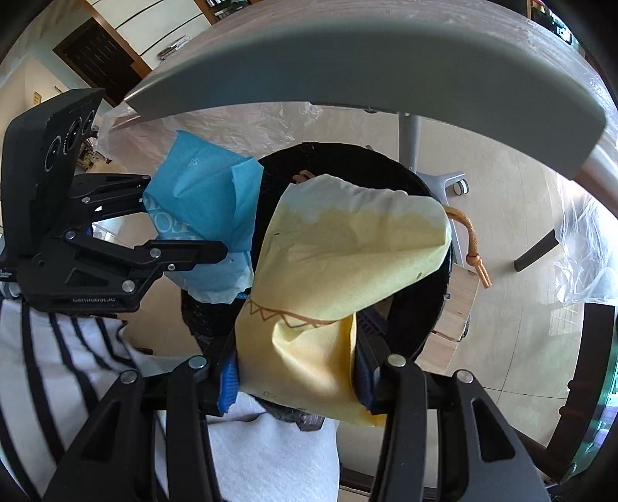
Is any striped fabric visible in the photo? Yes, at the lower left
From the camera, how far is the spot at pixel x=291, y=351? 3.2 inches.
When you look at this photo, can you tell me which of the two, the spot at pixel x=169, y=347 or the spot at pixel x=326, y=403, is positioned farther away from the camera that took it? The spot at pixel x=169, y=347.
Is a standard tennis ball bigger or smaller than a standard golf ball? Bigger
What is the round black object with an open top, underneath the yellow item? A trash bin
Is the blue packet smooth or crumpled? Crumpled
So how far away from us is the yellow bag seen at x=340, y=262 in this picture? 3.5 inches.
